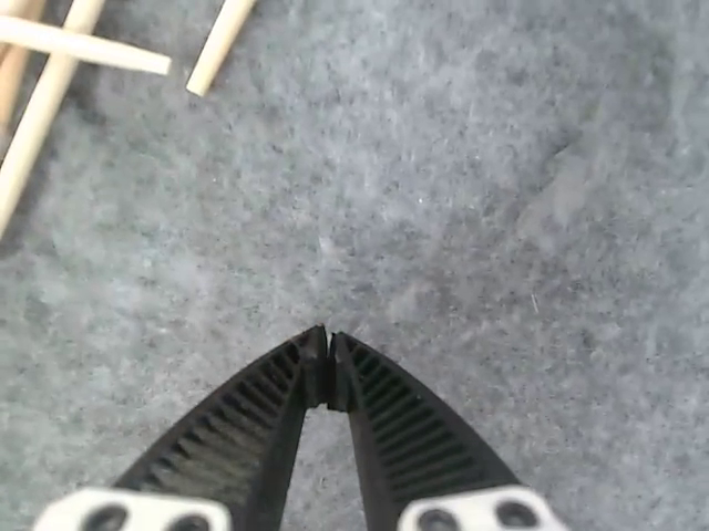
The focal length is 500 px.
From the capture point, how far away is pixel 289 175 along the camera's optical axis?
5.29 inches

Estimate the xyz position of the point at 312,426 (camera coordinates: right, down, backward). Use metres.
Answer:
(-0.015, 0.046, -0.142)

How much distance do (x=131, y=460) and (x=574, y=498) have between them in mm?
133

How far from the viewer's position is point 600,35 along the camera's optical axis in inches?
5.46

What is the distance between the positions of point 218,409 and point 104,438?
0.062m

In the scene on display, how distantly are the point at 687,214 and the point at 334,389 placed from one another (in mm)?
116

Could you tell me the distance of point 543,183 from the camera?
5.61 inches

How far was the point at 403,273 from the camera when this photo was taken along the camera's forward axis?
5.56 inches

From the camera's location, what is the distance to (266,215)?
135 mm

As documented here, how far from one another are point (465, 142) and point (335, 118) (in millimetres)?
37

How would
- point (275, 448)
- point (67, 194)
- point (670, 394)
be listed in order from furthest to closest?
point (670, 394), point (67, 194), point (275, 448)

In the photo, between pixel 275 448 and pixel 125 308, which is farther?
pixel 125 308

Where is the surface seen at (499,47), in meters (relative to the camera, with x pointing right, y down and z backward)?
(0.036, -0.060, -0.137)

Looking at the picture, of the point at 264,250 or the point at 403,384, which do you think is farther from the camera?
the point at 264,250

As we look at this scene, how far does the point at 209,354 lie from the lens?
0.451ft

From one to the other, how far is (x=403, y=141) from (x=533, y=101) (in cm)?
3.8

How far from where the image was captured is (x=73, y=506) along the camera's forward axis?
7.2 cm

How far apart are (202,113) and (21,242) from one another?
0.056 m

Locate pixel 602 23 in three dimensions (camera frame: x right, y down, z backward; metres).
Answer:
(0.065, -0.067, -0.138)

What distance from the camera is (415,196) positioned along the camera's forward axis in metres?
0.139

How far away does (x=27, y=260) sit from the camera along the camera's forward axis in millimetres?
128

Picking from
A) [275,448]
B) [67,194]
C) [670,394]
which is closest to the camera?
[275,448]

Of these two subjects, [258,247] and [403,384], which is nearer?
[403,384]
